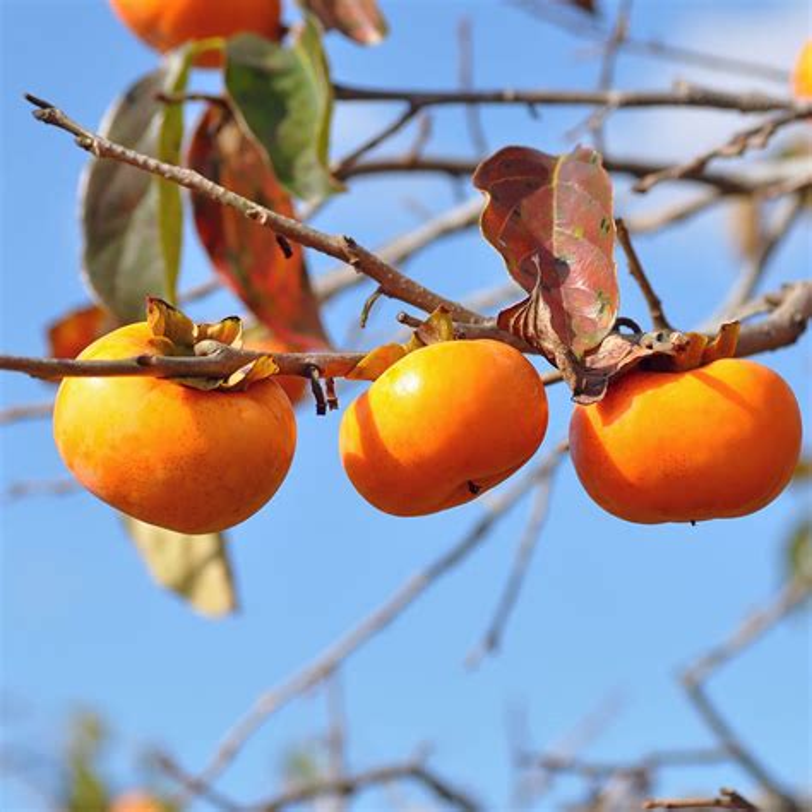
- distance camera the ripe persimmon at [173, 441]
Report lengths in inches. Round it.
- about 26 in
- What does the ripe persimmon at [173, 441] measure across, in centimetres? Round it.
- about 7 cm
